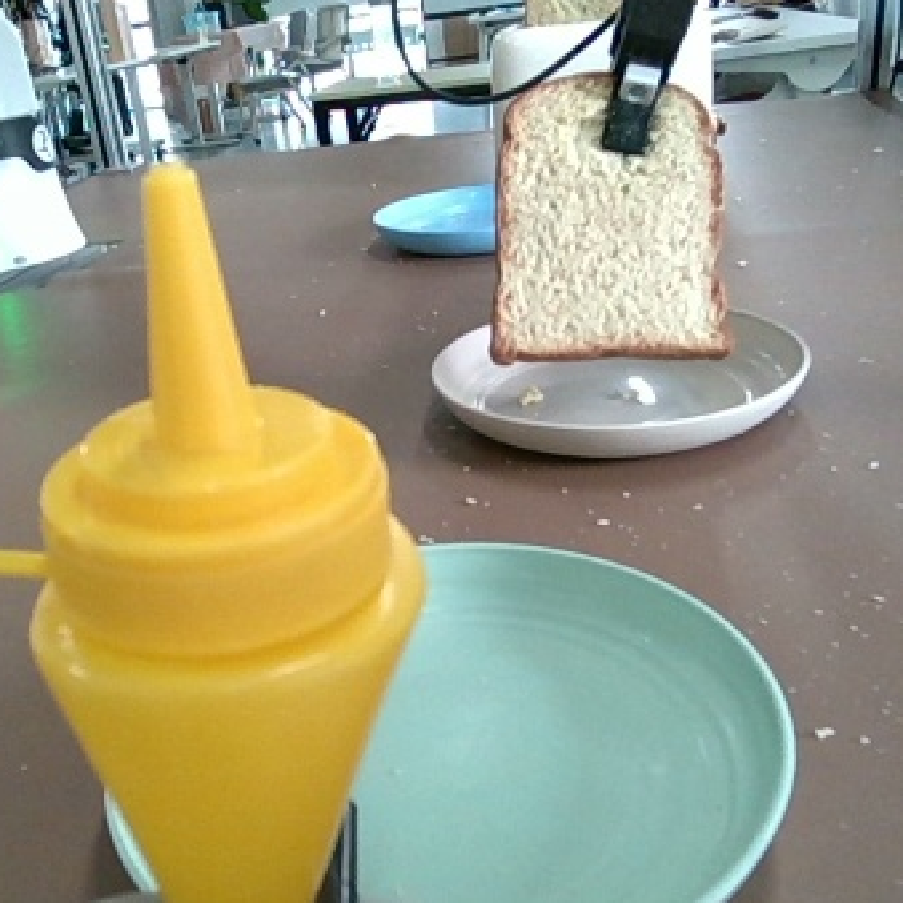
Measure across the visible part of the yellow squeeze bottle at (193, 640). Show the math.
True size ≈ 3.7 cm
Endpoints: (37, 599), (383, 690)
Size in the image = √((383 - 37)² + (690 - 599)²) = 358 px
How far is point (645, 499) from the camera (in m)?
0.46
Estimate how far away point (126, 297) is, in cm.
92.3
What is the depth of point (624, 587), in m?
0.36
